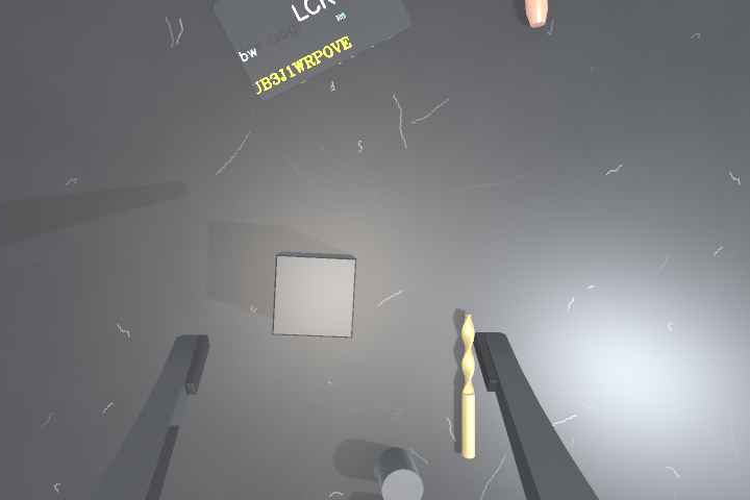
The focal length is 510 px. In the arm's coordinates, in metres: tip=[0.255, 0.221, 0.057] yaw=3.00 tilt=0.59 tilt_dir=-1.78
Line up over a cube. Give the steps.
Cube: pixel (314, 295)
Going straight down, the gripper lands at: (334, 302)
Error right in the picture ≈ -0.009 m
Error up in the picture ≈ 0.004 m
Picture right, in the arm's axes = (cos(yaw), sin(yaw)) = (cos(3.00), sin(3.00)) = (-0.990, 0.141)
Picture up, in the arm's axes = (-sin(yaw), cos(yaw)) = (-0.141, -0.990)
Move = error right · picture right + error up · picture up = -0.009 · (-0.990, 0.141) + 0.004 · (-0.141, -0.990) = (0.008, -0.005) m
Target = tip + move = (0.255, 0.221) + (0.008, -0.005) = (0.263, 0.216) m
Length of the move = √(0.008² + (-0.005)²) = 0.009 m
Lined up already (within 0.02 m)? 0.009 < 0.02, so yes
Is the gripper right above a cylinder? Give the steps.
Cylinder: pixel (398, 475)
Going straight down, the gripper lands at: (334, 302)
Error right in the picture ≈ 0.030 m
Error up in the picture ≈ -0.085 m
Picture right, in the arm's axes = (cos(yaw), sin(yaw)) = (cos(3.00), sin(3.00)) = (-0.990, 0.141)
Picture up, in the arm's axes = (-sin(yaw), cos(yaw)) = (-0.141, -0.990)
Move = error right · picture right + error up · picture up = 0.030 · (-0.990, 0.141) + (-0.085) · (-0.141, -0.990) = (-0.018, 0.088) m
Target = tip + move = (0.255, 0.221) + (-0.018, 0.088) = (0.237, 0.309) m
Length of the move = √((-0.018)² + 0.088²) = 0.090 m
Lined up (within 0.02 m)? 0.090 ≥ 0.02, so no
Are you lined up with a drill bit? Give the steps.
Drill bit: pixel (468, 391)
Going straight down, the gripper lands at: (334, 302)
Error right in the picture ≈ 0.070 m
Error up in the picture ≈ -0.051 m
Picture right, in the arm's axes = (cos(yaw), sin(yaw)) = (cos(3.00), sin(3.00)) = (-0.990, 0.141)
Picture up, in the arm's axes = (-sin(yaw), cos(yaw)) = (-0.141, -0.990)
Move = error right · picture right + error up · picture up = 0.070 · (-0.990, 0.141) + (-0.051) · (-0.141, -0.990) = (-0.062, 0.060) m
Target = tip + move = (0.255, 0.221) + (-0.062, 0.060) = (0.193, 0.281) m
Length of the move = √((-0.062)² + 0.060²) = 0.086 m
Lined up (within 0.02 m)? 0.086 ≥ 0.02, so no
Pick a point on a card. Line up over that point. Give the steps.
Card: pixel (304, 35)
Going straight down, the gripper lands at: (334, 302)
Error right in the picture ≈ -0.012 m
Error up in the picture ≈ 0.130 m
Picture right, in the arm's axes = (cos(yaw), sin(yaw)) = (cos(3.00), sin(3.00)) = (-0.990, 0.141)
Picture up, in the arm's axes = (-sin(yaw), cos(yaw)) = (-0.141, -0.990)
Move = error right · picture right + error up · picture up = -0.012 · (-0.990, 0.141) + 0.130 · (-0.141, -0.990) = (-0.006, -0.130) m
Target = tip + move = (0.255, 0.221) + (-0.006, -0.130) = (0.249, 0.091) m
Length of the move = √((-0.006)² + (-0.130)²) = 0.130 m
Lined up already (within 0.02 m)? 0.130 ≥ 0.02, so no
